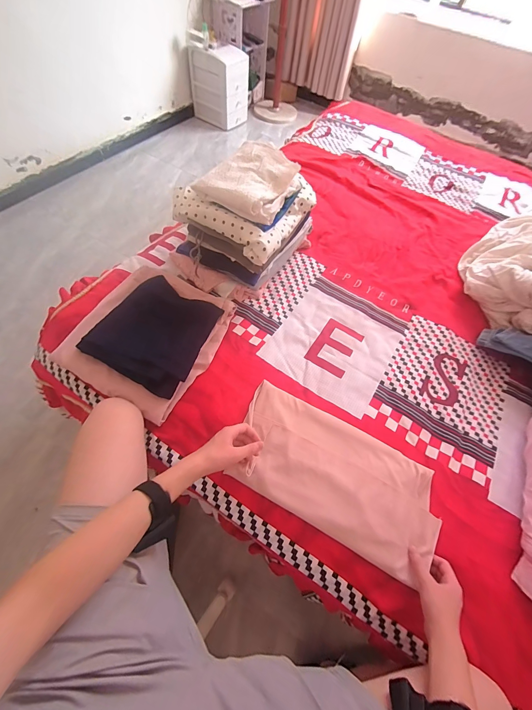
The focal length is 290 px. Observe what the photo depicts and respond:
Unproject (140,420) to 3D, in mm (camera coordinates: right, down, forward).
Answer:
(-255, 133, 590)

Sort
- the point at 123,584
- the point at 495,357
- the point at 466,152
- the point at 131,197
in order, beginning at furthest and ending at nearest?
the point at 131,197 → the point at 466,152 → the point at 495,357 → the point at 123,584

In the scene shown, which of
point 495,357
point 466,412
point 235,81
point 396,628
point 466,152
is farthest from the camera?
point 235,81

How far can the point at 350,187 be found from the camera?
44.51 inches

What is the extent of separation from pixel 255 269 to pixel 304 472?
1.664 ft

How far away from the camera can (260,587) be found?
87.4cm

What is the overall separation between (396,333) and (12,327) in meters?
1.582

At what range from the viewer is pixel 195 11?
6.174ft

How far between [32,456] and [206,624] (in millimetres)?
797

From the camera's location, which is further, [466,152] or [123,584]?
[466,152]

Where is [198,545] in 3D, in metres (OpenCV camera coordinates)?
(-0.212, 0.591, 0.901)

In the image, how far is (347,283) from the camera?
90.4cm

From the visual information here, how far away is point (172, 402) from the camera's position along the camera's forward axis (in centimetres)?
64.3

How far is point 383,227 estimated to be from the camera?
3.431ft

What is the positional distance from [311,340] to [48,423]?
3.408 ft

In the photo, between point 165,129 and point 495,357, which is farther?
point 165,129

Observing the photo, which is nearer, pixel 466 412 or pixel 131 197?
pixel 466 412

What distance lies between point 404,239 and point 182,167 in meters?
1.711

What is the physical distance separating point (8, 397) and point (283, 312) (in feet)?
3.699

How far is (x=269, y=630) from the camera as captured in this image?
0.837 meters

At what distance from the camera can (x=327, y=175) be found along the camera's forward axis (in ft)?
3.737

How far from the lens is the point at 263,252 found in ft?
2.232

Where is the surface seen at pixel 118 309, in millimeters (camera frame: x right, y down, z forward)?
(-344, -107, 675)
